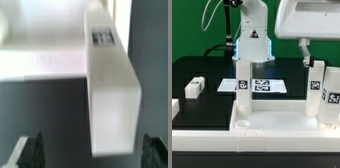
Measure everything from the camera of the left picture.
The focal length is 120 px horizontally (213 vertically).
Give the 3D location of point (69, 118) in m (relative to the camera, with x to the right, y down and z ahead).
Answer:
(-0.038, 0.049, 0.285)

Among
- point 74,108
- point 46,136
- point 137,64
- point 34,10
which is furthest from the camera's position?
point 46,136

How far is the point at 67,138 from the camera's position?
0.31 meters

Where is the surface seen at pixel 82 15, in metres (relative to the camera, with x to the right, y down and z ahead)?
(-0.004, -0.065, 0.202)

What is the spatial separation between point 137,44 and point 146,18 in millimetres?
29

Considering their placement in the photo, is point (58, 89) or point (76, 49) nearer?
point (76, 49)

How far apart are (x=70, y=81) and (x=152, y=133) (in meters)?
0.22

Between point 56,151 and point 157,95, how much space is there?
10.17 inches

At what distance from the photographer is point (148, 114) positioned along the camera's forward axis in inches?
10.91

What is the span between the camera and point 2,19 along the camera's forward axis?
0.20 metres

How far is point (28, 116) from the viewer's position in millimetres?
283

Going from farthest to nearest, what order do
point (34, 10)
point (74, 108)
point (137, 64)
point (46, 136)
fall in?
1. point (46, 136)
2. point (74, 108)
3. point (137, 64)
4. point (34, 10)

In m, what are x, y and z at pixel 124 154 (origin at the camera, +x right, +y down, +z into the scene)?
(0.108, 0.111, 0.324)

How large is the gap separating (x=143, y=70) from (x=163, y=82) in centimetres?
4.8

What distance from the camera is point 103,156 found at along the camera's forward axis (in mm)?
327

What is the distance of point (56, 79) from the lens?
0.819 feet

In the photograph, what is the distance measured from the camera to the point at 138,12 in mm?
204

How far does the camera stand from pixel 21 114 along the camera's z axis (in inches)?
11.08

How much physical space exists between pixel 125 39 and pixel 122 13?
0.081 ft

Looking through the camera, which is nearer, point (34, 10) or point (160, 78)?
point (34, 10)

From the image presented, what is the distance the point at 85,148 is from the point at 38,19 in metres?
0.21

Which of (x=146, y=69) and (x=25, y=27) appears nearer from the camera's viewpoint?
(x=25, y=27)

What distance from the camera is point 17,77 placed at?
0.816 ft
